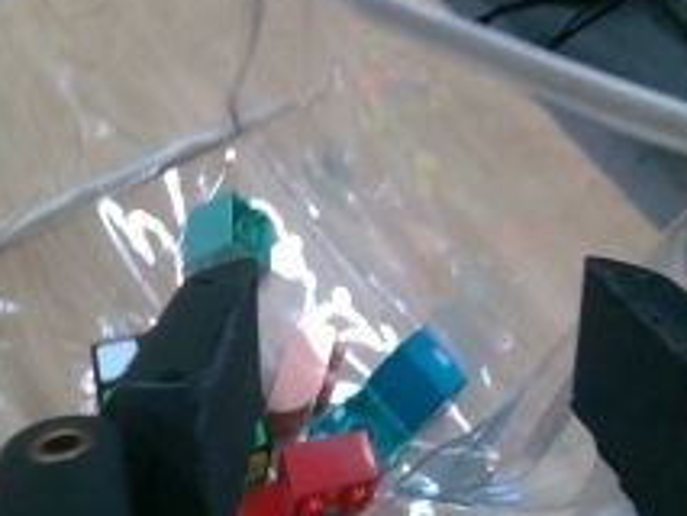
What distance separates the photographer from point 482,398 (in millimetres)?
337

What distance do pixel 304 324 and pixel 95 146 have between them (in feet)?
0.539

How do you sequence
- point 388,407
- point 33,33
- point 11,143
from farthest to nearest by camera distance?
1. point 33,33
2. point 11,143
3. point 388,407

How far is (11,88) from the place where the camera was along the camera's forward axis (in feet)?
1.301

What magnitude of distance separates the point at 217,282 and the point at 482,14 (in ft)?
5.084

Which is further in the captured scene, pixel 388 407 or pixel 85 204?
pixel 85 204

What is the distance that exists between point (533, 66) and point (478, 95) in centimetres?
30.7

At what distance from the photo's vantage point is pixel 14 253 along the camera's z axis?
340 millimetres

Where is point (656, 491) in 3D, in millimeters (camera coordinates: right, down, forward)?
(36, 27, 79)

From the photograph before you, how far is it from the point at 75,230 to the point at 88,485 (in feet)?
1.032

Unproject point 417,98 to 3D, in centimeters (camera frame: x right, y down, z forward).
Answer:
(4.7, -10.1, 44.3)

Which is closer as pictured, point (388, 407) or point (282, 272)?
point (388, 407)

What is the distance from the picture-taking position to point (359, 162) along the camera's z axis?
40.5cm

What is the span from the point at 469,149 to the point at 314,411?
0.199 m

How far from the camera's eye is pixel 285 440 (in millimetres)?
306

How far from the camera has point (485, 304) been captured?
1.203ft

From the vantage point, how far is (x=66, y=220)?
35.4 centimetres

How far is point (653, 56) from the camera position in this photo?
60.87 inches

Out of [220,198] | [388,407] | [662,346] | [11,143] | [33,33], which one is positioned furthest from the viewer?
[33,33]

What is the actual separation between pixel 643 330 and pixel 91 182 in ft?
1.087

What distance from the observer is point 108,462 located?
0.062 meters

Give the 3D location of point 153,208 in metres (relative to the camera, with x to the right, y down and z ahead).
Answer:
(-0.098, -0.026, 0.366)
